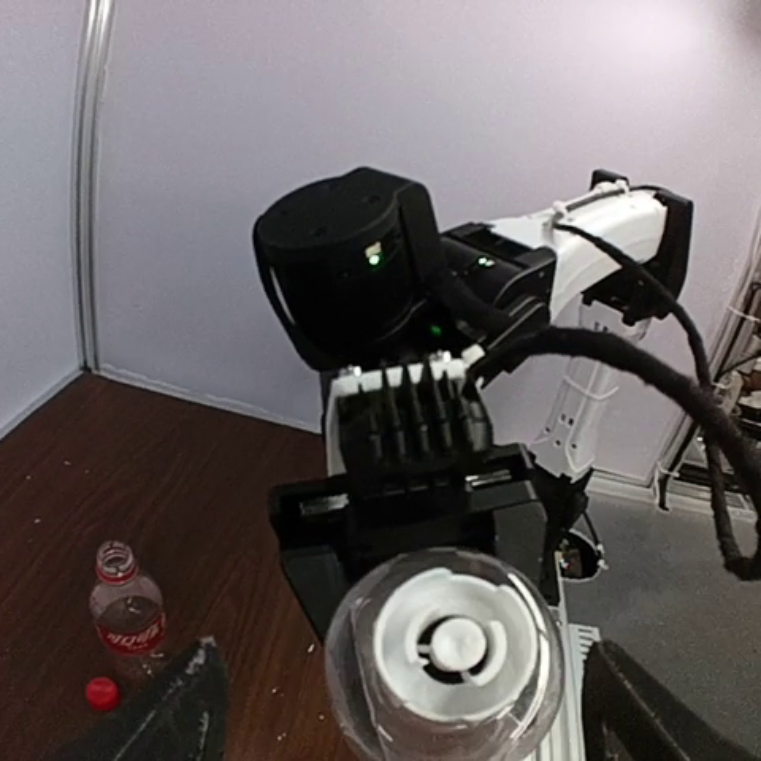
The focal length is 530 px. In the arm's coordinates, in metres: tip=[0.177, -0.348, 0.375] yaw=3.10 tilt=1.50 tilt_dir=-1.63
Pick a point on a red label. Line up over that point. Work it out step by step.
Red label: pixel (137, 642)
Going straight down, the gripper lands at: (405, 672)
Gap right in the image: about -0.165 m
Gap up in the image: about 0.160 m
Image right, in the arm's axes = (cos(yaw), sin(yaw)) = (cos(3.10), sin(3.10)) = (-0.999, 0.042)
Image up, in the arm's axes = (-sin(yaw), cos(yaw)) = (-0.042, -0.999)
Move = gap right * image right + gap up * image up = -0.165 * (-0.999, 0.042) + 0.160 * (-0.042, -0.999) = (0.158, -0.167) m
Goal = tip + move = (0.177, -0.348) + (0.158, -0.167) = (0.335, -0.515) m
Distance to move = sqrt(0.158^2 + (-0.167)^2) = 0.230 m
Already lined up (within 0.02 m)? 0.230 >= 0.02, so no
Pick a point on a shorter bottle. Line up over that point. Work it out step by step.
Shorter bottle: pixel (126, 601)
Going straight down, the gripper lands at: (405, 672)
Gap right in the image: about -0.171 m
Gap up in the image: about 0.171 m
Image right, in the arm's axes = (cos(yaw), sin(yaw)) = (cos(3.10), sin(3.10)) = (-0.999, 0.042)
Image up, in the arm's axes = (-sin(yaw), cos(yaw)) = (-0.042, -0.999)
Move = gap right * image right + gap up * image up = -0.171 * (-0.999, 0.042) + 0.171 * (-0.042, -0.999) = (0.164, -0.178) m
Goal = tip + move = (0.177, -0.348) + (0.164, -0.178) = (0.341, -0.526) m
Distance to move = sqrt(0.164^2 + (-0.178)^2) = 0.242 m
Already lined up (within 0.02 m)? 0.242 >= 0.02, so no
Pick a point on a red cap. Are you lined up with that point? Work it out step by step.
Red cap: pixel (102, 690)
Going straight down, the gripper lands at: (405, 672)
Gap right in the image: about -0.206 m
Gap up in the image: about 0.140 m (as if seen from straight overhead; perspective puts the point's pixel below the landing spot)
Image right, in the arm's axes = (cos(yaw), sin(yaw)) = (cos(3.10), sin(3.10)) = (-0.999, 0.042)
Image up, in the arm's axes = (-sin(yaw), cos(yaw)) = (-0.042, -0.999)
Move = gap right * image right + gap up * image up = -0.206 * (-0.999, 0.042) + 0.140 * (-0.042, -0.999) = (0.200, -0.149) m
Goal = tip + move = (0.177, -0.348) + (0.200, -0.149) = (0.377, -0.497) m
Distance to move = sqrt(0.200^2 + (-0.149)^2) = 0.249 m
Lined up (within 0.02 m)? 0.249 >= 0.02, so no
